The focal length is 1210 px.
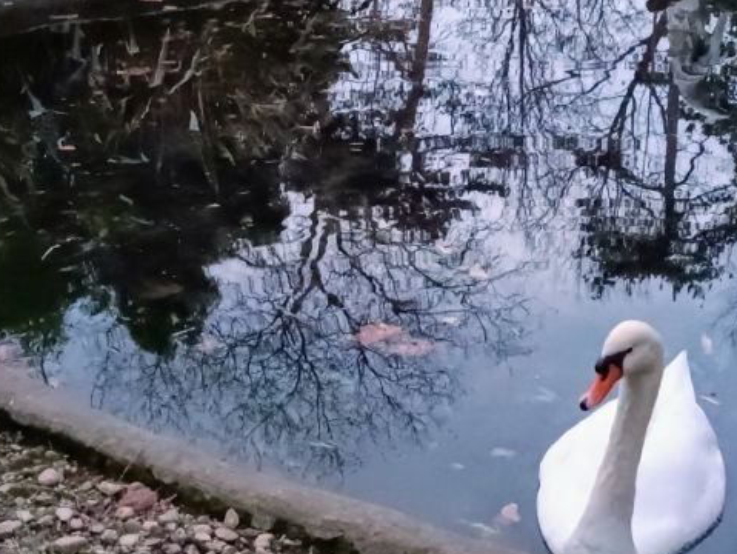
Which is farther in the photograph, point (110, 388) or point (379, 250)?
point (379, 250)

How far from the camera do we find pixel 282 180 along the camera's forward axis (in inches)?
270

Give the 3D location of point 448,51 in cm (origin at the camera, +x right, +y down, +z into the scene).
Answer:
(61, -171, 929)

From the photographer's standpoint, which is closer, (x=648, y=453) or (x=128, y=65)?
(x=648, y=453)

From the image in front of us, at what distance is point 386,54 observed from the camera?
9.04m

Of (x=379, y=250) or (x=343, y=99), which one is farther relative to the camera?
(x=343, y=99)

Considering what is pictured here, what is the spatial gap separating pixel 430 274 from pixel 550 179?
1.49 m

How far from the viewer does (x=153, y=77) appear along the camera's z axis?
8.40 m

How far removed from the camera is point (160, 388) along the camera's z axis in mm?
5026

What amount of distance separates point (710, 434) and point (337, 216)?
2.63m

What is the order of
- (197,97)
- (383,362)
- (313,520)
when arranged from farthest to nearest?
(197,97) > (383,362) > (313,520)

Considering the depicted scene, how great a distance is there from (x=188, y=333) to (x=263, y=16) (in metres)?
5.04

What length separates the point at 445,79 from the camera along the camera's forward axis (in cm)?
865

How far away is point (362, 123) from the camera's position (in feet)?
25.4

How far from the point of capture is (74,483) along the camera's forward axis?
3816 millimetres

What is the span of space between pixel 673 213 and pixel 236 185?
241cm

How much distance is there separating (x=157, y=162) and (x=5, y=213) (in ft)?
3.22

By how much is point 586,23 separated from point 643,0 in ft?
3.30

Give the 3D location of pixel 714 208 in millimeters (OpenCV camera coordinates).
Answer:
(1903, -376, 6723)

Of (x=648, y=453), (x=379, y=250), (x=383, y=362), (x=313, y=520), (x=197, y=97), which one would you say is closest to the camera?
(x=313, y=520)

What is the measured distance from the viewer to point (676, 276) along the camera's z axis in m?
6.00

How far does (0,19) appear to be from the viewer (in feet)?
30.8

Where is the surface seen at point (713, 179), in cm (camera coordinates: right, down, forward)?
(200, -57, 710)
